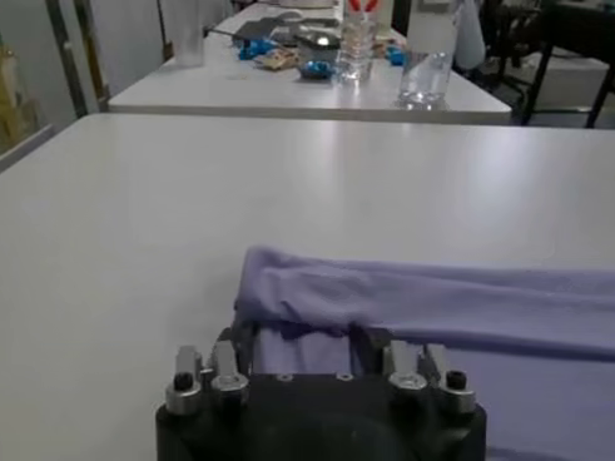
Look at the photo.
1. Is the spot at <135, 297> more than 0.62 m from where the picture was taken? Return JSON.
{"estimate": false}
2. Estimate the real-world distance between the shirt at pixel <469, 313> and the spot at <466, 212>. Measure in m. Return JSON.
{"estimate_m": 0.132}
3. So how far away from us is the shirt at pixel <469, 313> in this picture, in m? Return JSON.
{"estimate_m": 0.249}
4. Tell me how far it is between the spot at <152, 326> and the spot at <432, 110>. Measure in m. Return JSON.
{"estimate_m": 0.496}
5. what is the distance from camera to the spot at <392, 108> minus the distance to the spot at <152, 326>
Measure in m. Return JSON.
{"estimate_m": 0.361}
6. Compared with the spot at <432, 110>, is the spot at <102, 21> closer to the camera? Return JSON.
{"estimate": false}
